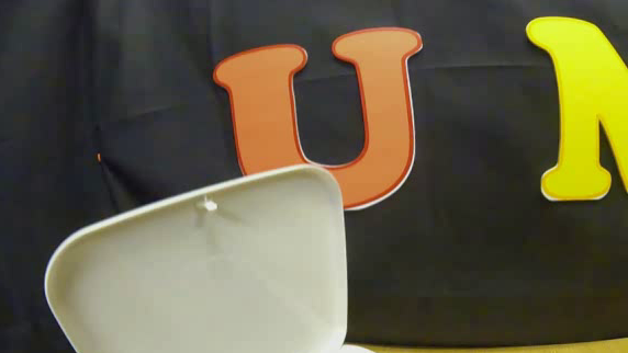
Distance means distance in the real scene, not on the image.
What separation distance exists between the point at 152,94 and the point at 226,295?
55.3 cm

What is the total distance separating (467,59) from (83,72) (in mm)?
722

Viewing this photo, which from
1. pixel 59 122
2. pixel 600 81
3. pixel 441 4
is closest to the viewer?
pixel 600 81

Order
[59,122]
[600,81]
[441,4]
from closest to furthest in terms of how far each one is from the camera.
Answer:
[600,81]
[441,4]
[59,122]

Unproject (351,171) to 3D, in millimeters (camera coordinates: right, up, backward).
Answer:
(54, 9, -505)

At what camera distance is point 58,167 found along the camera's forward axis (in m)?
0.560

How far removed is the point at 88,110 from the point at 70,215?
0.817 ft

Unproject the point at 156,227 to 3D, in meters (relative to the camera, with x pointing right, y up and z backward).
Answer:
(-0.078, -0.026, -0.159)

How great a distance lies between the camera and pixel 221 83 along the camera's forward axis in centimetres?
56.3

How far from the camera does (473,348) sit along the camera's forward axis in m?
0.522

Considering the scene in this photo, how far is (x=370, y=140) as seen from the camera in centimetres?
49.2

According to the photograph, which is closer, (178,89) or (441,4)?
(441,4)

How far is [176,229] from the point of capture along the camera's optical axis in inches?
6.56

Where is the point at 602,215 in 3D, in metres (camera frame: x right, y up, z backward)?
(0.410, -0.038, -0.377)

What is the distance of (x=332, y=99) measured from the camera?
50.6 centimetres

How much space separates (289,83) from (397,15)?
20.2 cm

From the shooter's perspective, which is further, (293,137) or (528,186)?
(293,137)

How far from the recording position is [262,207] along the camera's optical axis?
7.85 inches

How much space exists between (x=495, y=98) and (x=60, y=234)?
772mm

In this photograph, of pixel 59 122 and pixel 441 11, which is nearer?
pixel 441 11

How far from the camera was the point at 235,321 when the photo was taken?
197mm

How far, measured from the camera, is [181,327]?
0.174 meters

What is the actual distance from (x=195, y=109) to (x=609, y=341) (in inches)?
35.92
